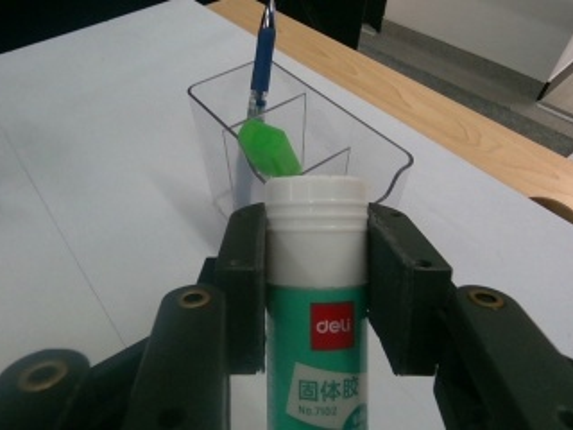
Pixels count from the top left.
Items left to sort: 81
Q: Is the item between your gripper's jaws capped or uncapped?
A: It is capped.
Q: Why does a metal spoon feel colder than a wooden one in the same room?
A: Metal conducts heat away from your hand faster than wood does.
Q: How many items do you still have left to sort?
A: 81 items
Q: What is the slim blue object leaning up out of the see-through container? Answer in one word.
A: Pen
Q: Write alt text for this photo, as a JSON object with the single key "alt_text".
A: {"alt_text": "A robot gripper holds a green and white deli glue stick in front of a clear divided container on a white surface."}
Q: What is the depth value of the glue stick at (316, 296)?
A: 8.6cm
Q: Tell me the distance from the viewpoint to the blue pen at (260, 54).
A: 24.3cm
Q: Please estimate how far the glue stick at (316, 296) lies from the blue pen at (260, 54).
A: 19.8cm
